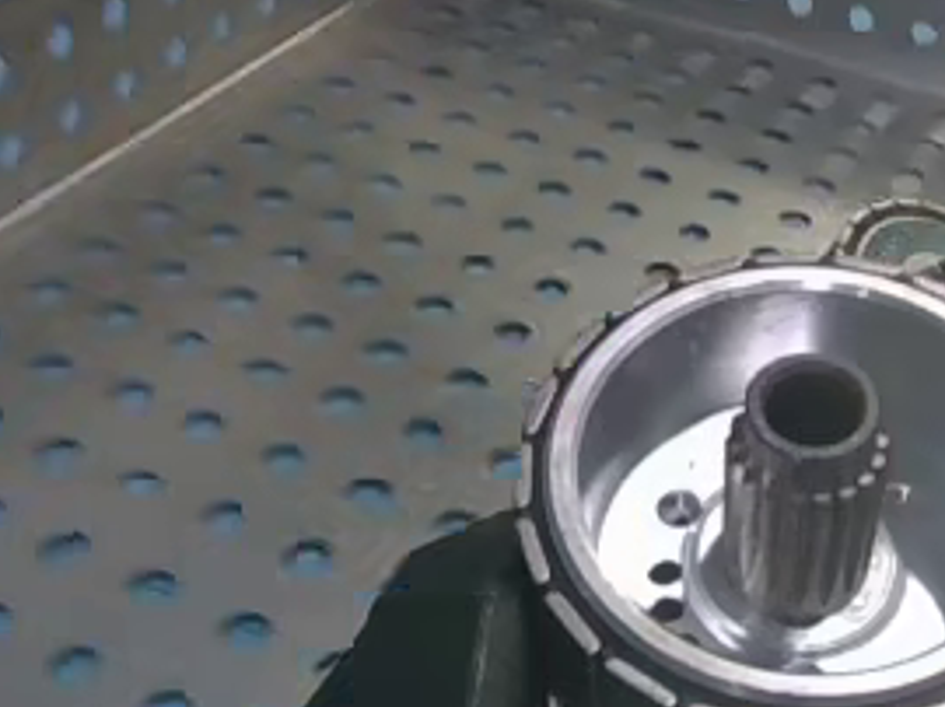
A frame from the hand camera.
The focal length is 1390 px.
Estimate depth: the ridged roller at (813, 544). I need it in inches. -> 3.4 inches
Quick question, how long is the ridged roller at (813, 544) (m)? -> 0.018 metres
